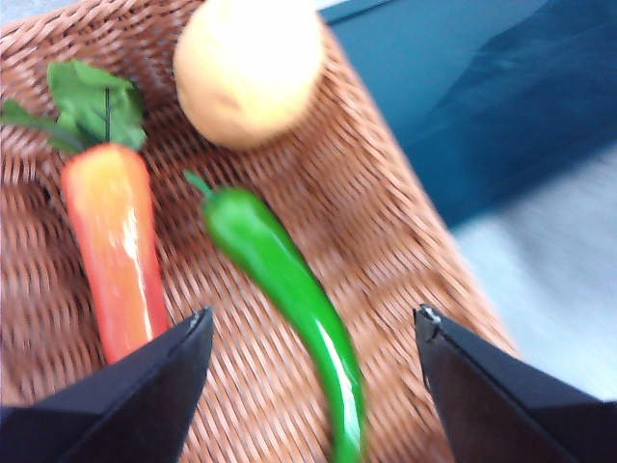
Input: If this photo were flipped top-to-bottom, on which side would the red-orange carrot located at (112, 247) appear, right or left?
Output: left
Input: If I crop a thin strip at a time from the left side, which of the tan potato located at (249, 68) or the red-orange carrot located at (112, 247) stays in the picture longer?
Output: the tan potato
Input: If this picture were rotated 90 degrees counterclockwise, which of the tan potato located at (249, 68) or the red-orange carrot located at (112, 247) would be further left?
Output: the tan potato
